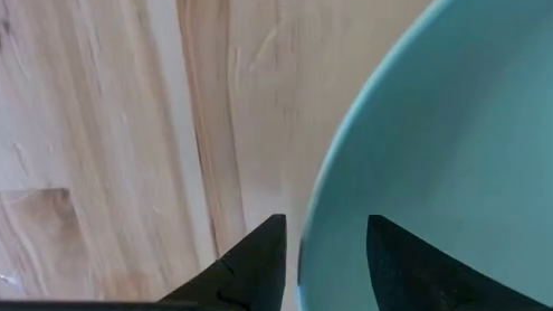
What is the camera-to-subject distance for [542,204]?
0.435 ft

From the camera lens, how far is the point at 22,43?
4.28 inches

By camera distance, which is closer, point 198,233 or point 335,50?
point 335,50

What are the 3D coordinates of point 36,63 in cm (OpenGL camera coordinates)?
(-7.0, 2.7, -11.1)

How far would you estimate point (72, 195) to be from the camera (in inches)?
4.97

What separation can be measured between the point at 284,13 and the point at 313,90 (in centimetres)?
2.4

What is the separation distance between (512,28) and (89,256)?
0.536 ft

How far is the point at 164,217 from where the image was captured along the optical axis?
0.130 m

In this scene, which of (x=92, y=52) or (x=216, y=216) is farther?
(x=216, y=216)

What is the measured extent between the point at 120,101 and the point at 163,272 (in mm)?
66

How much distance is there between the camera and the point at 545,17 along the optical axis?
0.352 ft

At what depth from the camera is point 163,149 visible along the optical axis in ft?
0.397

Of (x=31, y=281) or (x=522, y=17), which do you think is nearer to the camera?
(x=522, y=17)

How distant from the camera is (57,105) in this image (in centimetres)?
11.5

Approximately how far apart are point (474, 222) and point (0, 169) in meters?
0.169

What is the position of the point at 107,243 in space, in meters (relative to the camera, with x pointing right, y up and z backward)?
(-0.061, -0.032, -0.133)

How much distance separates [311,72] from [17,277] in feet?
0.431

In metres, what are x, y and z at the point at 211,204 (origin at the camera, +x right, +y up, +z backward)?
(-0.023, -0.017, -0.128)

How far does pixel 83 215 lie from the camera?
0.129m

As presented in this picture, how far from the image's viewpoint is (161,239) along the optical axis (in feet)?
0.437

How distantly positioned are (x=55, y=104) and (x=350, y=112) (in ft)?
0.297
